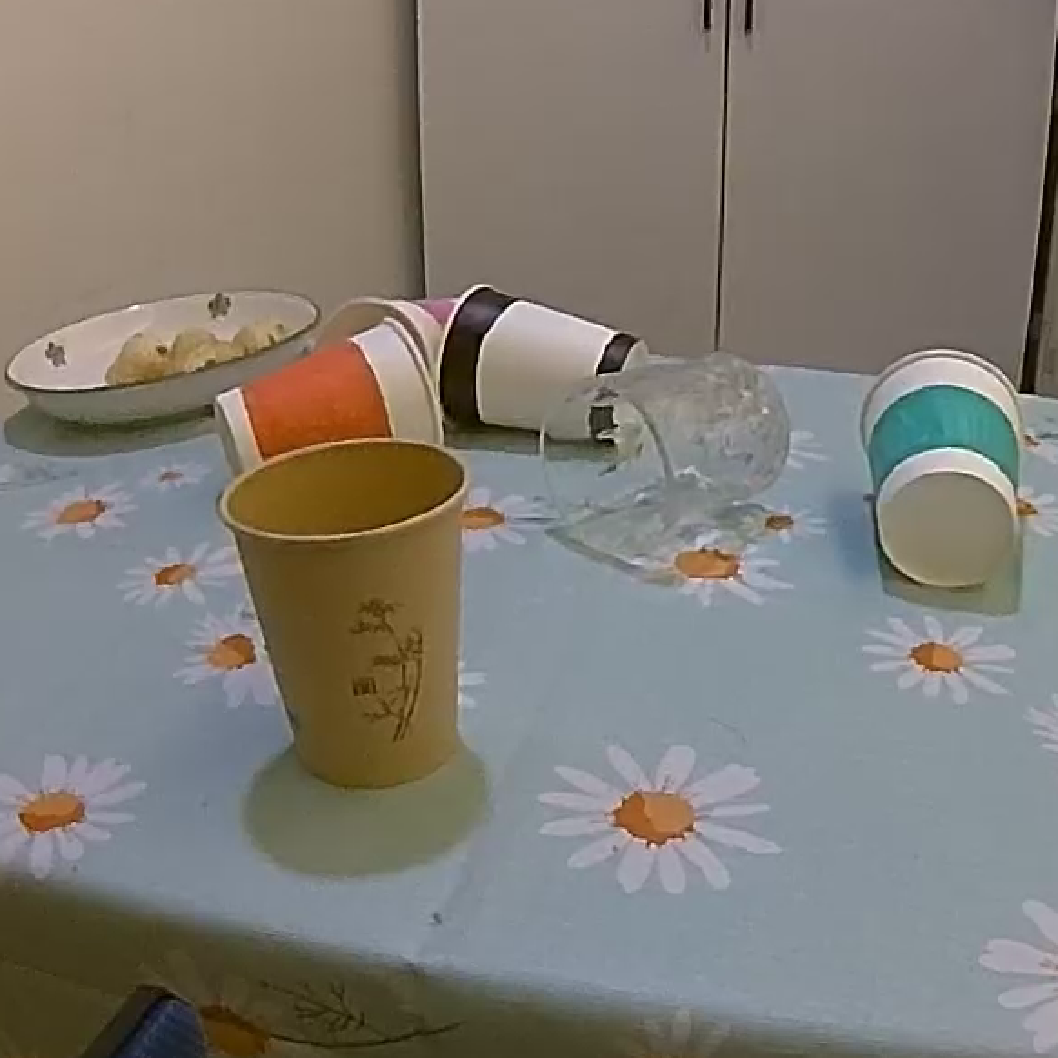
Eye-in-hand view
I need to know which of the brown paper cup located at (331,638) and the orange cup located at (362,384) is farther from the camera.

the orange cup

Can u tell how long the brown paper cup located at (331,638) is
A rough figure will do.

approximately 106 mm

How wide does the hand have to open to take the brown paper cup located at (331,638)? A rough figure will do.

approximately 57 mm

